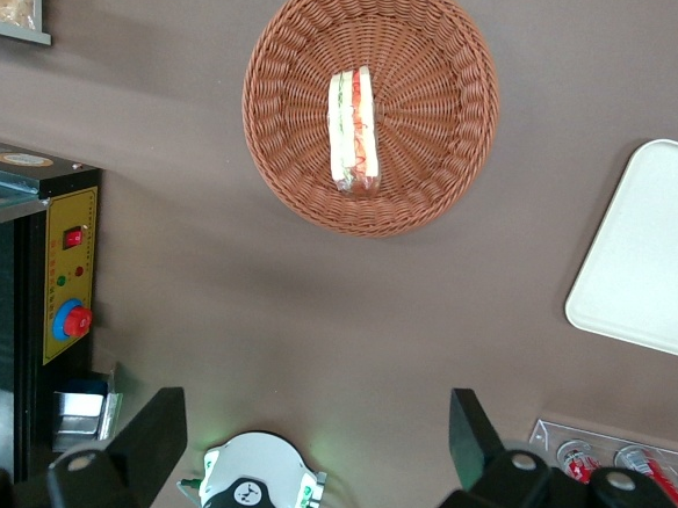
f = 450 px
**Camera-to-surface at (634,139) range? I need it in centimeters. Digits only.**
53.9

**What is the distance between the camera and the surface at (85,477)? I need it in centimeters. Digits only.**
10.2

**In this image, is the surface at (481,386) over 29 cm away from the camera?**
yep

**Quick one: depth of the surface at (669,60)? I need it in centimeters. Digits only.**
50.9

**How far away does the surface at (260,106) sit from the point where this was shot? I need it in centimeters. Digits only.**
53.8

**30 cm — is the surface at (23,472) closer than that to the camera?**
nope

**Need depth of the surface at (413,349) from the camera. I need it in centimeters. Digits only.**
65.9

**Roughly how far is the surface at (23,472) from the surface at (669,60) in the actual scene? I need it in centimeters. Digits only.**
99.5

